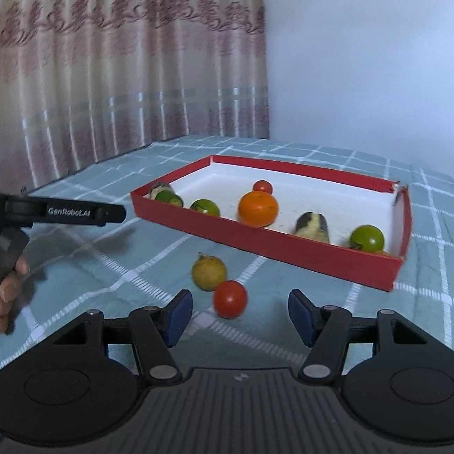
Relative to the camera, the loose red tomato near (230, 299) sits at a depth of 17.6 cm.
Seen from the camera, the yellowish fruit near (209, 272) lies at a depth of 20.0 cm.
A gripper closing on the loose red tomato near (230, 299) needs an opening of about 2.5 cm.
The distance of the yellowish fruit near (209, 272) from the loose red tomato near (230, 299) is about 3.3 cm.
